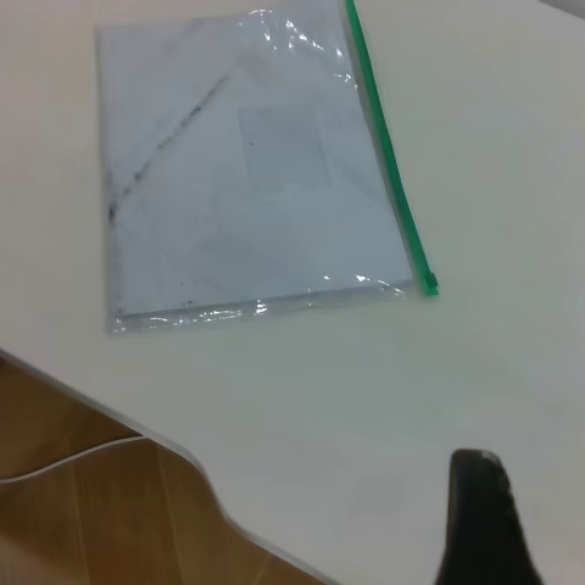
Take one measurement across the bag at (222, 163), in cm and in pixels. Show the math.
True span: about 21.9 cm
Opposite edges: (103, 181), (372, 142)
Span in the image = sqrt((372 - 103)^2 + (181 - 142)^2) = 272 px
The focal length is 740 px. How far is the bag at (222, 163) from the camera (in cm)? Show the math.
Distance = focal length * true span / span in the image = 740 * 21.9 / 272 = 59.6 cm
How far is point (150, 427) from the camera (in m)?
0.479
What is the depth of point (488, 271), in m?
0.566
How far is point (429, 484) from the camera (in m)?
0.475
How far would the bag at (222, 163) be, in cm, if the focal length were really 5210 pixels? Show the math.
Distance = focal length * true span / span in the image = 5210 * 21.9 / 272 = 419.5 cm
